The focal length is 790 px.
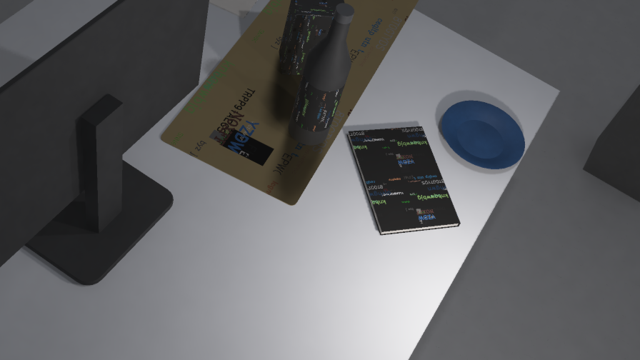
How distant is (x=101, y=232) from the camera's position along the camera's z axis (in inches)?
49.82

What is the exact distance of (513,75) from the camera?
5.577 ft

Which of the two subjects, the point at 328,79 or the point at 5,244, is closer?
the point at 5,244

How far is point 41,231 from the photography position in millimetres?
1245

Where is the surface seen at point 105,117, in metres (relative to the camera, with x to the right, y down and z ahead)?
(-0.287, -0.083, 1.061)

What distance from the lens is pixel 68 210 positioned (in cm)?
127.6

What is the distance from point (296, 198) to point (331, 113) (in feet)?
0.535

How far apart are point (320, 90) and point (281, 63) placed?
0.808 ft

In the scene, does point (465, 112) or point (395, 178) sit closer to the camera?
point (395, 178)

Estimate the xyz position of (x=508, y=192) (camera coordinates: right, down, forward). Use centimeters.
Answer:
(64.3, 4.3, 271.6)

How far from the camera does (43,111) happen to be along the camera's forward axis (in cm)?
96.5

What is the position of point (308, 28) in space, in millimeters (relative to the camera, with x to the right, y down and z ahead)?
(-22, -280, 1464)

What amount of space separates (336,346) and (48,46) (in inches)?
30.36

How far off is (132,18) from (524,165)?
2025 millimetres

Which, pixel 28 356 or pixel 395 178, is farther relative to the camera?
pixel 395 178

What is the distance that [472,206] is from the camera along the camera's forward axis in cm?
146.6

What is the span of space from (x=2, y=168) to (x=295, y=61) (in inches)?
27.53

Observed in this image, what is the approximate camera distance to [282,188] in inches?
55.05

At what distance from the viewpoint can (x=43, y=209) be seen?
111.1 centimetres

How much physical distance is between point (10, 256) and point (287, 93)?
62.9 centimetres

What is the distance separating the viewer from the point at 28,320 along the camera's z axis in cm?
116.8

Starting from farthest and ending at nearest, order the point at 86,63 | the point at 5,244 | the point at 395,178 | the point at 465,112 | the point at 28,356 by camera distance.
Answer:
the point at 465,112 > the point at 395,178 > the point at 28,356 > the point at 5,244 > the point at 86,63

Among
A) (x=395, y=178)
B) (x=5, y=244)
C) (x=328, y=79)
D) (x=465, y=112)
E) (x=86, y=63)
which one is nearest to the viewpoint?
(x=86, y=63)
